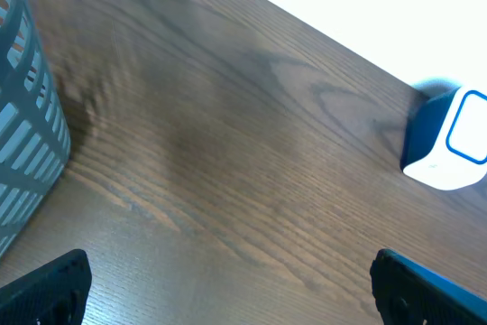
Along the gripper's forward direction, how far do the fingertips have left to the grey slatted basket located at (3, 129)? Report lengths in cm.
roughly 10.2 centimeters
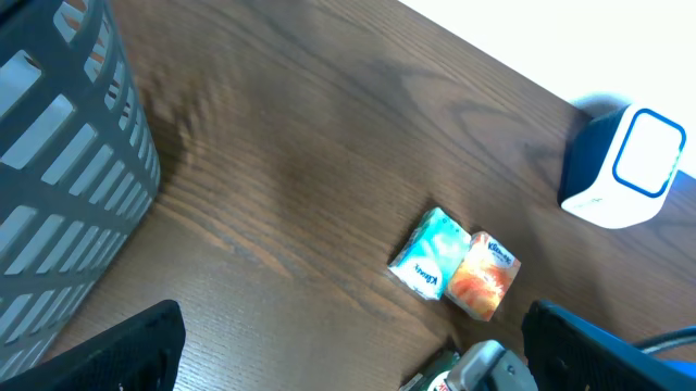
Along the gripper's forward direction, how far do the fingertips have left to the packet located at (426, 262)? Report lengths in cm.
roughly 19.8 centimeters
